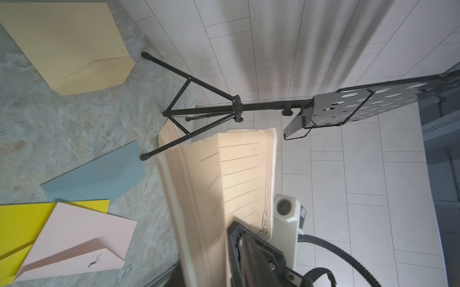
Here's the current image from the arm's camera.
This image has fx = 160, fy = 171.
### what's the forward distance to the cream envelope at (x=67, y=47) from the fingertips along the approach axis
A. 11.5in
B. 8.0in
A

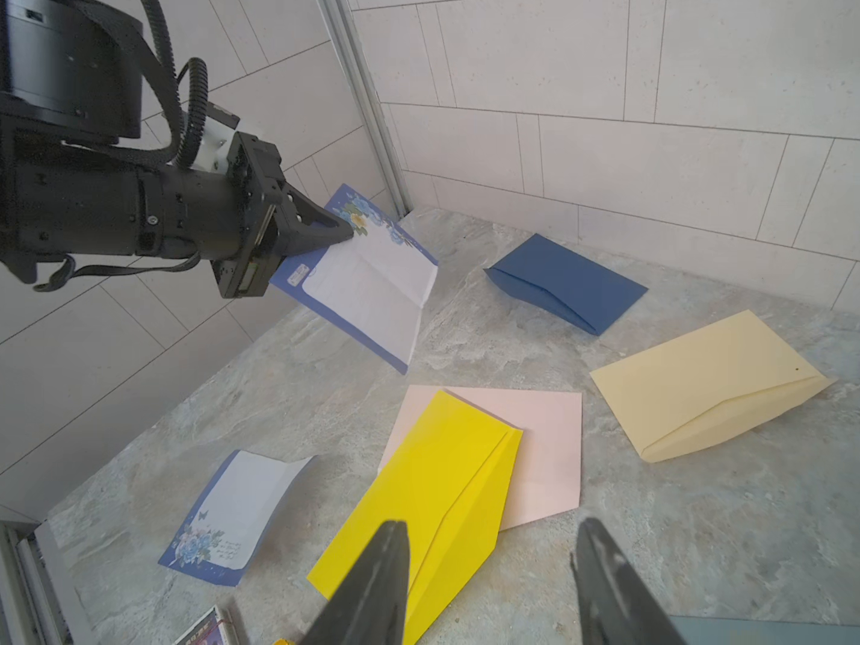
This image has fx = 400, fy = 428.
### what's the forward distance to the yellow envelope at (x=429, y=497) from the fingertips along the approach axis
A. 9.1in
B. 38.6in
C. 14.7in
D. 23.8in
A

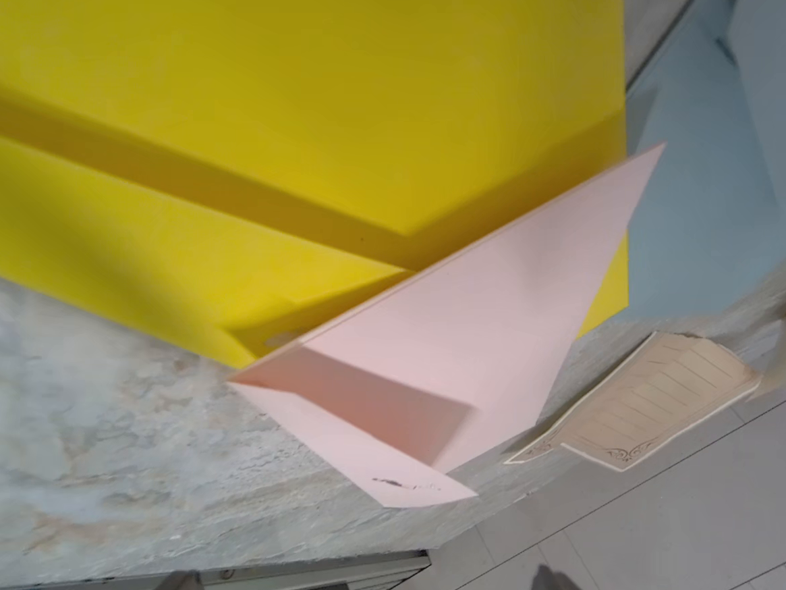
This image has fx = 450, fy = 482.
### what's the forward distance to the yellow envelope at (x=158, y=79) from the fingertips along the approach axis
0.3in

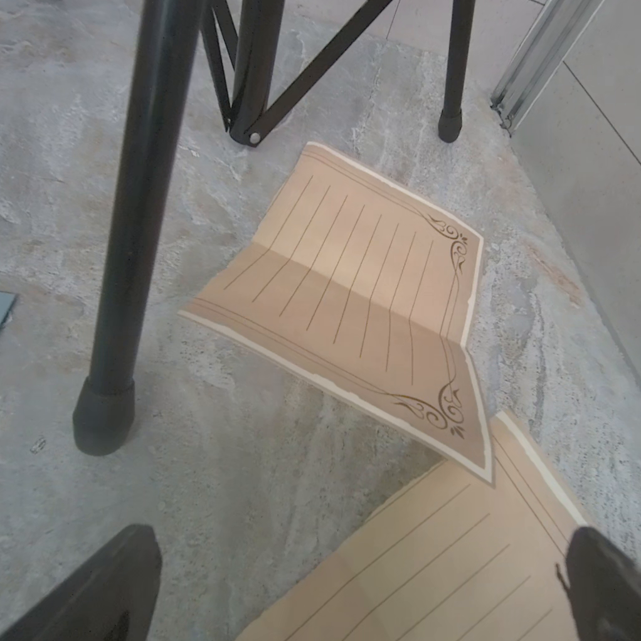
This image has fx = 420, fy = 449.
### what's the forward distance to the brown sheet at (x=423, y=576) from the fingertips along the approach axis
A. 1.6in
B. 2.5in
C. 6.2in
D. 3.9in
A

